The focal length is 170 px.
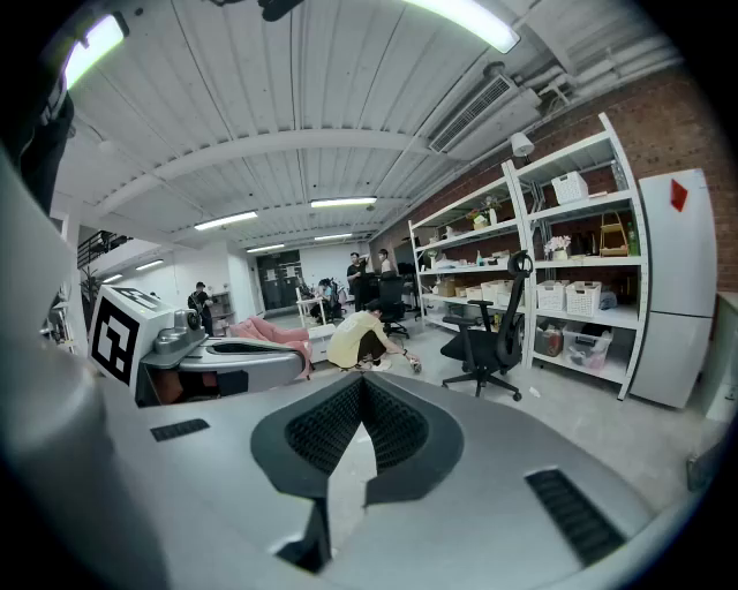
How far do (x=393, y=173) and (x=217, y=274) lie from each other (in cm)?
509.4

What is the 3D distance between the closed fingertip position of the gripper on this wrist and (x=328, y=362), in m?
2.466

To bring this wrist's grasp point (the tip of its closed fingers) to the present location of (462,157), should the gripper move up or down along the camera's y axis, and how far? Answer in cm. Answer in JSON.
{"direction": "up", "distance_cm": 189.9}

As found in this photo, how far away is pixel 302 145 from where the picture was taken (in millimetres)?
1579

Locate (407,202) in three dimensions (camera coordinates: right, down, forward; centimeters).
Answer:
(104.8, -218.9, 415.9)

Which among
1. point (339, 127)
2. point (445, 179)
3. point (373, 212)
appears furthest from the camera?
point (373, 212)

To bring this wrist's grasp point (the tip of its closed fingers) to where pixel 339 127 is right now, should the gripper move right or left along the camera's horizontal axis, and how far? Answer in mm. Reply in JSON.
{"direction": "left", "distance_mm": 314}

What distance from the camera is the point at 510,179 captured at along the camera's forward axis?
120.4cm

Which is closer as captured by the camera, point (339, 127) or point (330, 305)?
point (339, 127)

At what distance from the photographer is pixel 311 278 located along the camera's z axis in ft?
19.417

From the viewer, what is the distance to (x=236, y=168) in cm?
180.9

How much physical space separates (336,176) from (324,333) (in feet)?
8.547

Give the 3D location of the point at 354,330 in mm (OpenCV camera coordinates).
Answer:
(-126, 443, 1778)

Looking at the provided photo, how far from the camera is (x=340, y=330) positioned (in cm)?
188.7

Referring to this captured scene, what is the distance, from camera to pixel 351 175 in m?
2.781

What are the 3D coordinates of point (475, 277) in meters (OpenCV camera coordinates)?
(1.726, -0.164, 2.506)

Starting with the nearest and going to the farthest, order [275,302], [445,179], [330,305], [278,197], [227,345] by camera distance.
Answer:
[227,345]
[445,179]
[278,197]
[330,305]
[275,302]

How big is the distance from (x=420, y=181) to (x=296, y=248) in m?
4.541

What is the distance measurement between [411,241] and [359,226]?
2702 mm

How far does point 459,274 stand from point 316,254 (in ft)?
15.721

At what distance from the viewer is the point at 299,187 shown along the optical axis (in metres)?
2.815

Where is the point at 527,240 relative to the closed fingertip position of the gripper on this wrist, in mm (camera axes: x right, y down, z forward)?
(1455, -479, 1109)

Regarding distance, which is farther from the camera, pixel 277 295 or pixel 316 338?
pixel 277 295

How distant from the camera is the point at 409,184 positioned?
343.0cm

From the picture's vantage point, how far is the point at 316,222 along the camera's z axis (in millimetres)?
4979

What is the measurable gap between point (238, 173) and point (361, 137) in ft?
5.943

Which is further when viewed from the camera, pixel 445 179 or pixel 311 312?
pixel 311 312
